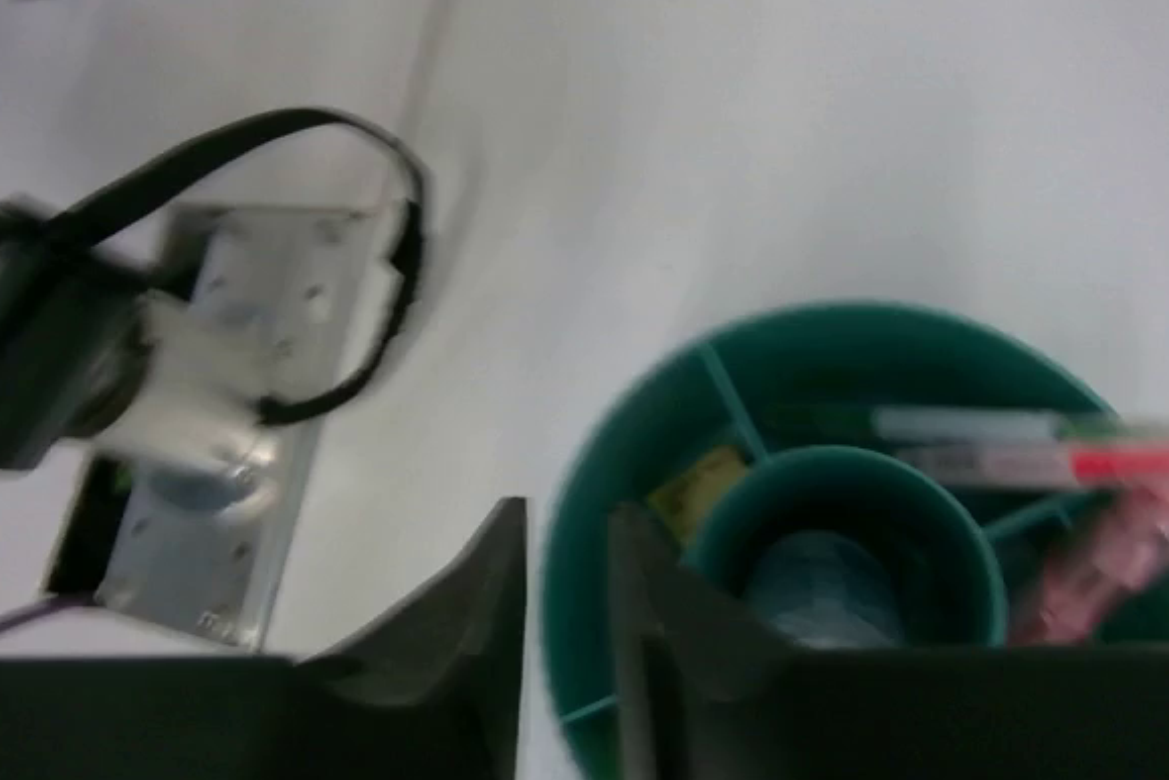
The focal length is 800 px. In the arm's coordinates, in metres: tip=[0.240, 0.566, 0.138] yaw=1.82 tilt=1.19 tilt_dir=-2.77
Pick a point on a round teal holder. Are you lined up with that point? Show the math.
Round teal holder: pixel (721, 391)
Going straight down, the gripper lands at: (699, 587)
Gap right in the picture ≈ 0.022 m
Gap up in the picture ≈ 0.044 m
Picture right, in the arm's axes = (cos(yaw), sin(yaw)) = (cos(1.82), sin(1.82)) = (-0.247, 0.969)
Picture up, in the arm's axes = (-sin(yaw), cos(yaw)) = (-0.969, -0.247)
Move = gap right · picture right + gap up · picture up = 0.022 · (-0.247, 0.969) + 0.044 · (-0.969, -0.247) = (-0.048, 0.010) m
Goal = tip + move = (0.240, 0.566) + (-0.048, 0.010) = (0.192, 0.576) m
Distance to move = √((-0.048)² + 0.010²) = 0.049 m
Lined up (within 0.02 m)? 0.049 ≥ 0.02, so no
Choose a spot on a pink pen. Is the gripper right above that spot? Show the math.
Pink pen: pixel (1135, 542)
Going straight down, the gripper lands at: (699, 587)
Gap right in the picture ≈ 0.104 m
Gap up in the picture ≈ -0.005 m (as if seen from straight overhead; perspective puts the point's pixel above the landing spot)
Picture right, in the arm's axes = (cos(yaw), sin(yaw)) = (cos(1.82), sin(1.82)) = (-0.247, 0.969)
Picture up, in the arm's axes = (-sin(yaw), cos(yaw)) = (-0.969, -0.247)
Move = gap right · picture right + gap up · picture up = 0.104 · (-0.247, 0.969) + (-0.005) · (-0.969, -0.247) = (-0.021, 0.102) m
Goal = tip + move = (0.240, 0.566) + (-0.021, 0.102) = (0.219, 0.668) m
Distance to move = √((-0.021)² + 0.102²) = 0.104 m
Lined up (within 0.02 m)? 0.104 ≥ 0.02, so no
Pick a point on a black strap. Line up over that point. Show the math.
Black strap: pixel (152, 184)
Going straight down, the gripper lands at: (699, 587)
Gap right in the picture ≈ -0.144 m
Gap up in the picture ≈ 0.118 m
Picture right, in the arm's axes = (cos(yaw), sin(yaw)) = (cos(1.82), sin(1.82)) = (-0.247, 0.969)
Picture up, in the arm's axes = (-sin(yaw), cos(yaw)) = (-0.969, -0.247)
Move = gap right · picture right + gap up · picture up = -0.144 · (-0.247, 0.969) + 0.118 · (-0.969, -0.247) = (-0.079, -0.169) m
Goal = tip + move = (0.240, 0.566) + (-0.079, -0.169) = (0.161, 0.397) m
Distance to move = √((-0.079)² + (-0.169)²) = 0.187 m
Lined up before moving (within 0.02 m)? 0.187 ≥ 0.02, so no
